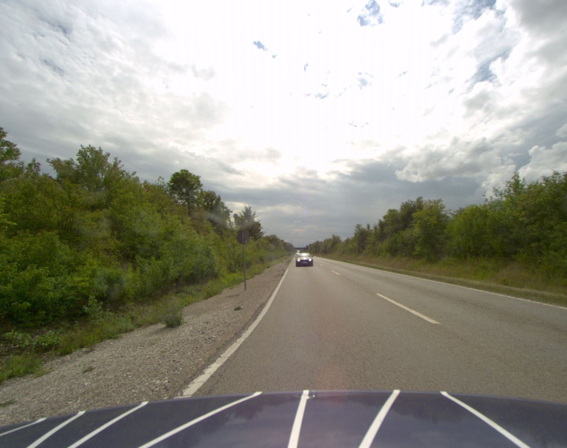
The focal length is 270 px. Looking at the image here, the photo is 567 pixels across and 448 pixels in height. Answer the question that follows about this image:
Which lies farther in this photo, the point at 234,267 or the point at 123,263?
the point at 234,267

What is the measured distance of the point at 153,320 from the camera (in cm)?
758

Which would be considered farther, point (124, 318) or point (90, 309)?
point (124, 318)

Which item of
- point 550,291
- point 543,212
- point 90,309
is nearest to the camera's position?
point 90,309

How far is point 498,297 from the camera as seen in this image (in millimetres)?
7887

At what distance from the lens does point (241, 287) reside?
14.3m

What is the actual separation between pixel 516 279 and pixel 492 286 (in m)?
1.20

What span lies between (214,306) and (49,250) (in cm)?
451

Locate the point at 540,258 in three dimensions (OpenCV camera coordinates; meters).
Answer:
(11.87, 1.57, 11.23)

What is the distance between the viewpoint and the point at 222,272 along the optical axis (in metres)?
17.8

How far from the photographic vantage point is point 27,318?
18.6 feet

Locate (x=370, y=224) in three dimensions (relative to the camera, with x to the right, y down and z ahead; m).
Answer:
(17.43, 0.19, 51.72)

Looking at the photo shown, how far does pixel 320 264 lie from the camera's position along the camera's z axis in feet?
95.6

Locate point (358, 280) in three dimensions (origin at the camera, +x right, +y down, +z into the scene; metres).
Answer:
(4.01, 3.02, 13.67)

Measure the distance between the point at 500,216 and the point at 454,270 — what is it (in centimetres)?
404

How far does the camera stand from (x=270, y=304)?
8568 mm

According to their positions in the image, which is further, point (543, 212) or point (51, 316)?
point (543, 212)

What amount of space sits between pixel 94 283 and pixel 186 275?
14.6 feet

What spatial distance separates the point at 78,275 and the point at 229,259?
14800mm

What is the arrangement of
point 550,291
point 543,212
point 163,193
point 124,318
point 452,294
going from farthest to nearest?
point 163,193
point 543,212
point 550,291
point 452,294
point 124,318

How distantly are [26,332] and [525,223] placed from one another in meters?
19.7

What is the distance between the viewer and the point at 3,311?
536 cm

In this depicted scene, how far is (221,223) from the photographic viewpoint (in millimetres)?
30416
